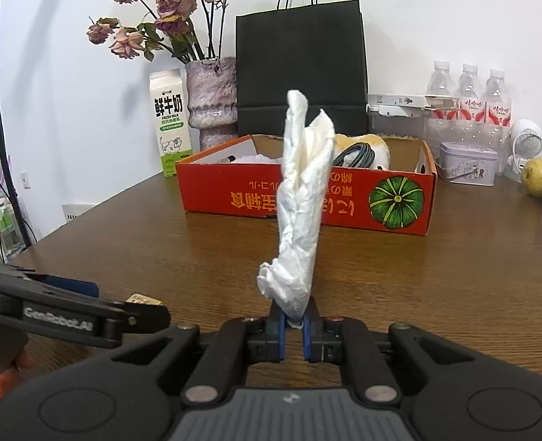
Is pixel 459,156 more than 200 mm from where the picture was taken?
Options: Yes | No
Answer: Yes
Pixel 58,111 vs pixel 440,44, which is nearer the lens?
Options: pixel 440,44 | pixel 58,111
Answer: pixel 440,44
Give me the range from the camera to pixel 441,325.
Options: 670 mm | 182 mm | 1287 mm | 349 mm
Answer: 182 mm
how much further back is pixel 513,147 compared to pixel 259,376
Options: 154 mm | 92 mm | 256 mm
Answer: 256 mm
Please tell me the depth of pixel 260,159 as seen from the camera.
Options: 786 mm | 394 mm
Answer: 394 mm
